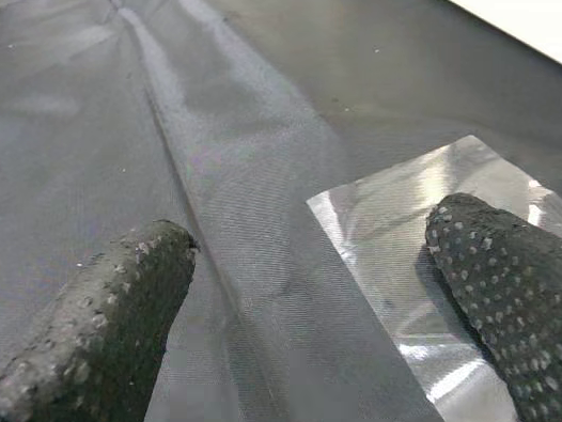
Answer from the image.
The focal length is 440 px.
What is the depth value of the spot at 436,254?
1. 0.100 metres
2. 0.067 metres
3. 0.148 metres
1
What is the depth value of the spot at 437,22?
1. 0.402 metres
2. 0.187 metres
2
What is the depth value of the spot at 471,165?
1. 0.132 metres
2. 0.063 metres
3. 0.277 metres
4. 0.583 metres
1
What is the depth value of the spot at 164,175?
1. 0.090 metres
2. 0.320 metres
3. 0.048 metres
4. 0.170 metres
4
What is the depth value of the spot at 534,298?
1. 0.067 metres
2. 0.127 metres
1
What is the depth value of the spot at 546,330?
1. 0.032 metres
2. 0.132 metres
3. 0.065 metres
3
